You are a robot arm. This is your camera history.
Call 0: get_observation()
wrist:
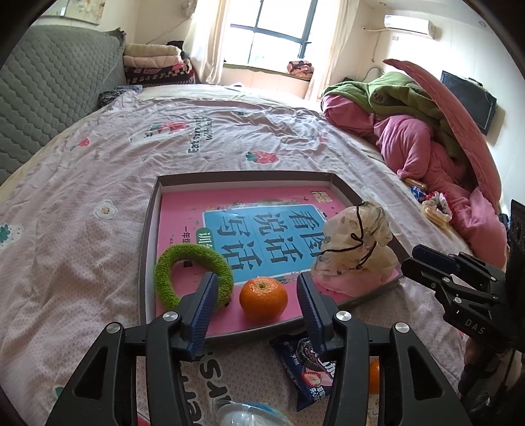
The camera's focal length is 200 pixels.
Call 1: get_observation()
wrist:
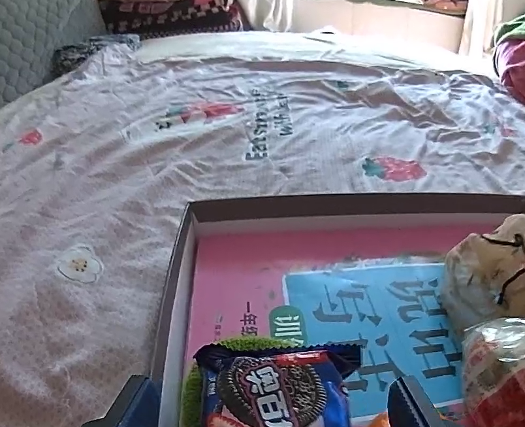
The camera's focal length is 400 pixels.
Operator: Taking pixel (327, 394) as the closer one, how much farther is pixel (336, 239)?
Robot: 163 millimeters.
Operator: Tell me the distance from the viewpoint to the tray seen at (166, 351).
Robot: 181 millimeters.
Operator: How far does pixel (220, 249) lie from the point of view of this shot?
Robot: 285 millimeters.
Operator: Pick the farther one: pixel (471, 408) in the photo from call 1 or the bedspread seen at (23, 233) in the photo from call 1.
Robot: The bedspread seen at (23, 233) in the photo from call 1.
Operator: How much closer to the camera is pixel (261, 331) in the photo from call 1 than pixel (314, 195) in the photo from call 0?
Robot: 113 millimeters.
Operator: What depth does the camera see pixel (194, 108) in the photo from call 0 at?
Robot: 611 millimeters.
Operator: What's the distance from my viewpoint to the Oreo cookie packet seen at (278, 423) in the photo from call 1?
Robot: 123 millimeters.
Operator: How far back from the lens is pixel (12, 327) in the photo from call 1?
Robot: 203 millimeters.
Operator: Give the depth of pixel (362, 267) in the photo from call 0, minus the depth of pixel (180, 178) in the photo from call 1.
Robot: -199 millimeters.
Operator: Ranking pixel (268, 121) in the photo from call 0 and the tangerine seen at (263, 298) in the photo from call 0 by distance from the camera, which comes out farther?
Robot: Pixel (268, 121) in the photo from call 0.
